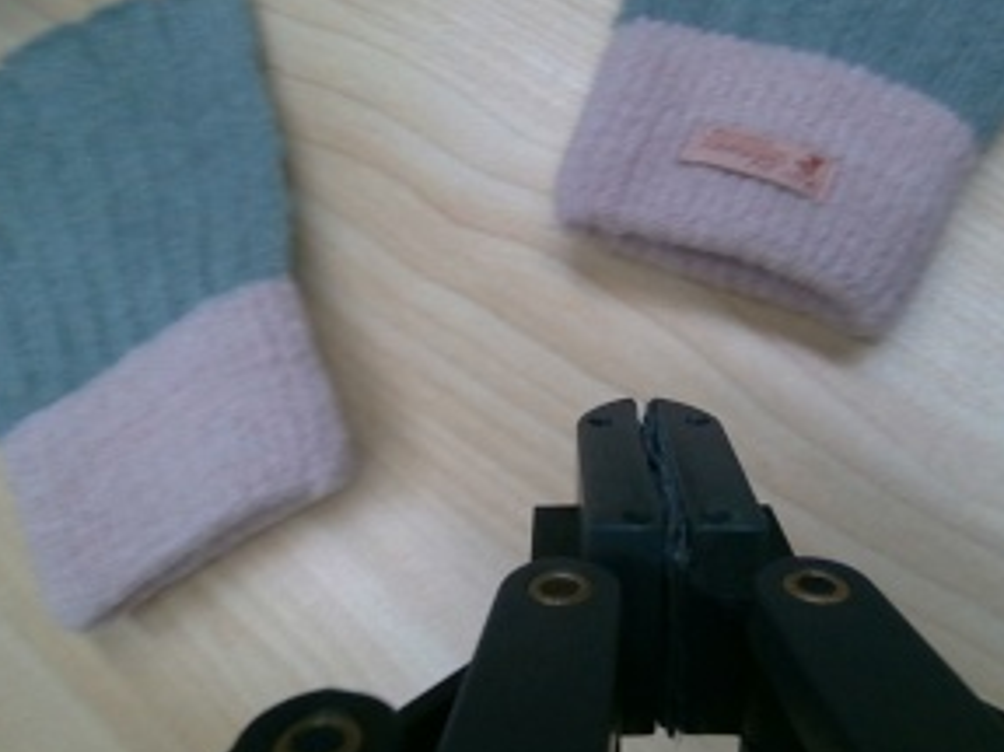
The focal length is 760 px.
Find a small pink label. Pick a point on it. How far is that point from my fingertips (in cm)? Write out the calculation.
Where the fingertips would meet: at (639, 453), depth ≈ 11.2 cm
Small pink label: at (736, 152), depth ≈ 16.3 cm
Forward = object depth − fingertip depth = 16.3 − 11.2 = 5.1 cm
Right of the fingertips ≈ 2.5 cm
Down from the fingertips ≈ -6.1 cm
Distance = √(forward² + right² + down²) = √(5.1² + 2.5² + (-6.1)²) = 8.3 cm
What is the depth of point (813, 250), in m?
0.156
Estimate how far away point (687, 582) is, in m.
0.075
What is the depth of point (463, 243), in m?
0.187
